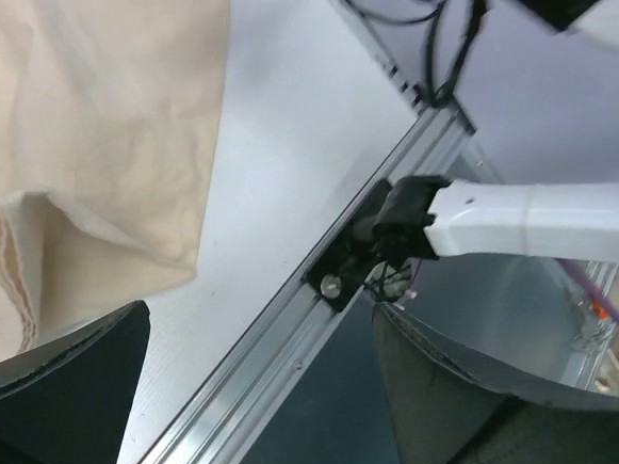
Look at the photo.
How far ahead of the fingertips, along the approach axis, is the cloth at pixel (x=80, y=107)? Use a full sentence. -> The approach depth from the fingertips to the cloth at pixel (x=80, y=107) is about 11.9 inches.
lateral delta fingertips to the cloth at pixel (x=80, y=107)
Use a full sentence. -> The side offset from the fingertips to the cloth at pixel (x=80, y=107) works out to 7.8 inches to the left.
